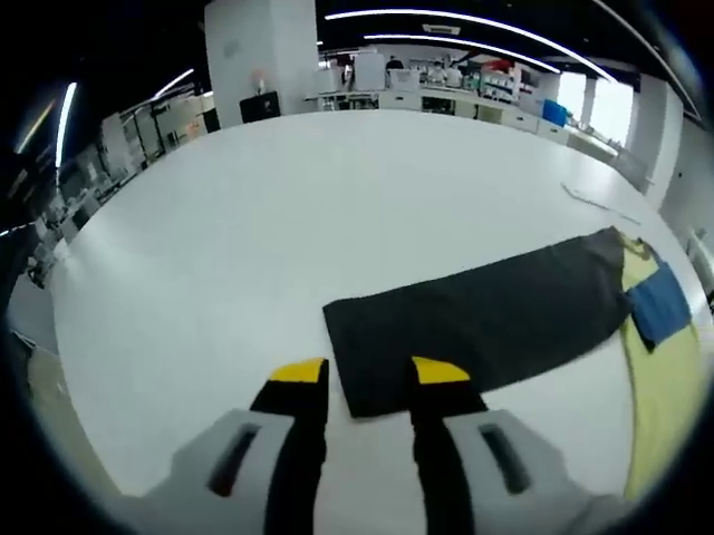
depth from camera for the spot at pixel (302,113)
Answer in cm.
Close to 223.7cm.
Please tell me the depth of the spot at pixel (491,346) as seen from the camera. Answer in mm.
Estimated at 138mm.
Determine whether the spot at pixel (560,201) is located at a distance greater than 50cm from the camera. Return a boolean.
false
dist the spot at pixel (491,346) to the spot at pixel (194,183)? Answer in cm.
The distance is about 57.4cm.
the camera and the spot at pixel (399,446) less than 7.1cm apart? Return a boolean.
false
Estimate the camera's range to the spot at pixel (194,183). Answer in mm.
393mm or so.
